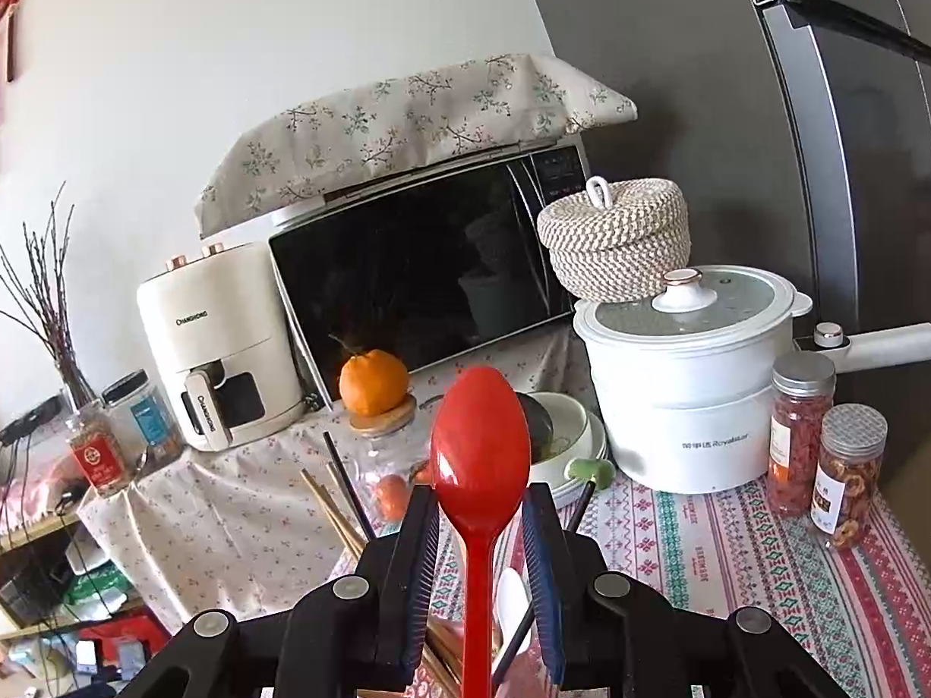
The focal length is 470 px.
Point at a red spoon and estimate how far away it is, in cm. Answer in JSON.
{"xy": [478, 443], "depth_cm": 12.1}
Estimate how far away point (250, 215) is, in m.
0.470
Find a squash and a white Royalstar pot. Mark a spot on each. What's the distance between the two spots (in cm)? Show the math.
Squash: pixel (372, 378), depth ~ 50.5 cm
White Royalstar pot: pixel (680, 364), depth ~ 36.3 cm
Offset across the image ~ 28.4 cm
Depth offset = 50.5 - 36.3 = 14.2 cm
Straight-line distance = sqrt(offset across the image**2 + depth offset**2) = sqrt(28.4**2 + 14.2**2) = 31.8 cm
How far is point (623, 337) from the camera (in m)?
0.400
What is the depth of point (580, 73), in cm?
53.3
